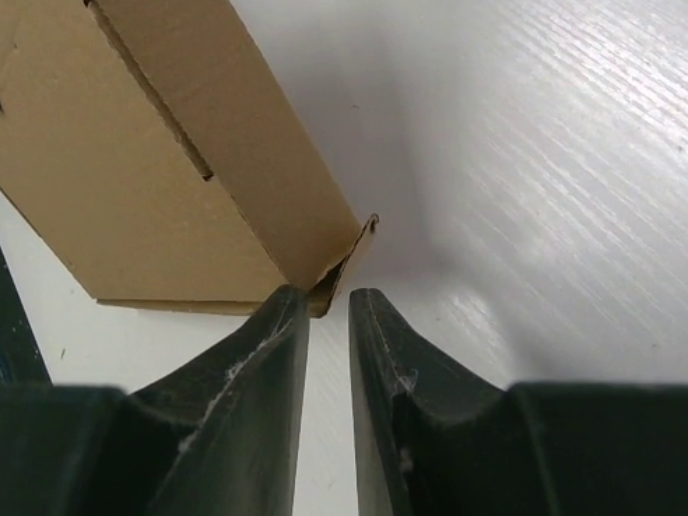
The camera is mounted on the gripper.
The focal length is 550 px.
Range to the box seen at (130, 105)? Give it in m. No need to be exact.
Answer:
0.14 m
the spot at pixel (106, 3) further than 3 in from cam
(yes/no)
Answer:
Yes
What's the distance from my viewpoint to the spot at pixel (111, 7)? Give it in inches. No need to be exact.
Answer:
5 in
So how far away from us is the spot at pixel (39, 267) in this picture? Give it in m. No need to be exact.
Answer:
0.41 m
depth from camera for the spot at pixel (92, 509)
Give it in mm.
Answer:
31 mm
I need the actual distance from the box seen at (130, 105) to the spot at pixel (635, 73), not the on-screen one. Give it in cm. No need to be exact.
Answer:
14 cm
